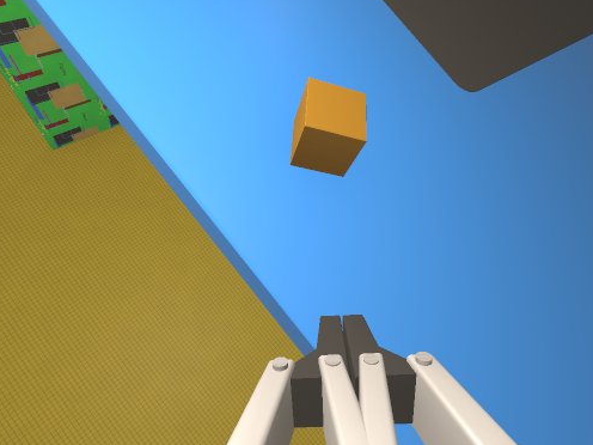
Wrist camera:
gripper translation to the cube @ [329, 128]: 2 millimetres left, then 77 millimetres up, then 76 millimetres forward.
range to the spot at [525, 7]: 360 millimetres.
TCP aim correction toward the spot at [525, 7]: 226 millimetres right, then 208 millimetres up.
